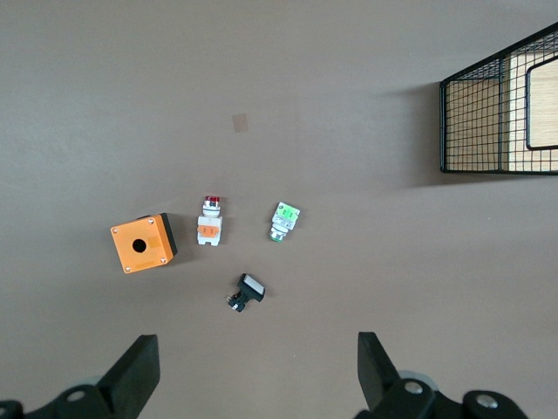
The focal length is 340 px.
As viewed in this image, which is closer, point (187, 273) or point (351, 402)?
point (187, 273)

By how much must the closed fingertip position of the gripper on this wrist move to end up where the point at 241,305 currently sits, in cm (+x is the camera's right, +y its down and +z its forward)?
(-6.1, 9.9, 43.2)

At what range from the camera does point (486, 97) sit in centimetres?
55.6

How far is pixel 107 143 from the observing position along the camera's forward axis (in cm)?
56.4

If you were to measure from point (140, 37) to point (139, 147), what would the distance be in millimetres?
175

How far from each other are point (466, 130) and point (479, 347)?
1.355ft

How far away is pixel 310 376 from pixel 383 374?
1.908 ft

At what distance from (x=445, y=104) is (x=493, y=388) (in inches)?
21.90

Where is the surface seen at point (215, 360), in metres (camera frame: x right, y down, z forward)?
(-0.122, 0.274, 0.625)

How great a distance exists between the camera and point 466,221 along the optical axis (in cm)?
61.1

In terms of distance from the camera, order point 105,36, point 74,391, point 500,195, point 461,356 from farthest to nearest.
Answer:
point 461,356, point 500,195, point 105,36, point 74,391

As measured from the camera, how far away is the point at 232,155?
1.892ft

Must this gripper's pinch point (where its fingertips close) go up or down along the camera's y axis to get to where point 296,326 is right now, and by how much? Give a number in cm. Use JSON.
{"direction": "down", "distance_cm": 14.5}

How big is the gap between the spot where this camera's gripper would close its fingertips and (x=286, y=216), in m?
0.407

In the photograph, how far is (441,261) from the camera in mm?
619

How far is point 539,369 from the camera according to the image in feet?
2.161

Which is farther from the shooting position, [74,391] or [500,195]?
[500,195]

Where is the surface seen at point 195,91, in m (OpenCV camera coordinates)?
(-0.143, -0.203, 0.560)

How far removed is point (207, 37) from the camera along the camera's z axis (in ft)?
1.801

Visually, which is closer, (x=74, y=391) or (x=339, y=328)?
(x=74, y=391)

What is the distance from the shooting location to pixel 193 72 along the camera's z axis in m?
0.555

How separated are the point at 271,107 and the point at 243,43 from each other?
0.113 m

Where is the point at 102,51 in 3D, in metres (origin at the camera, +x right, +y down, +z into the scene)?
(-0.291, -0.262, 0.544)

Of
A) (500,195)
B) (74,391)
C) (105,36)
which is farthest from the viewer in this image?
(500,195)

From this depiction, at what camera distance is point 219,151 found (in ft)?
1.885

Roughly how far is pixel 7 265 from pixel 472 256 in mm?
831

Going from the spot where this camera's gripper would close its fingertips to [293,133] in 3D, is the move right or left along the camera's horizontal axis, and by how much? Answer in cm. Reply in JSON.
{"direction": "right", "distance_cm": 3.0}
